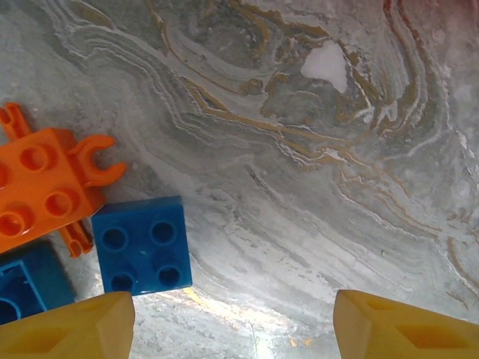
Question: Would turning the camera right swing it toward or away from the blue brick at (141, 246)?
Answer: away from

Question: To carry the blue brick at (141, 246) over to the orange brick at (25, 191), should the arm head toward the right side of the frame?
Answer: no

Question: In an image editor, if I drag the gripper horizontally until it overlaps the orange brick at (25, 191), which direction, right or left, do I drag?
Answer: left

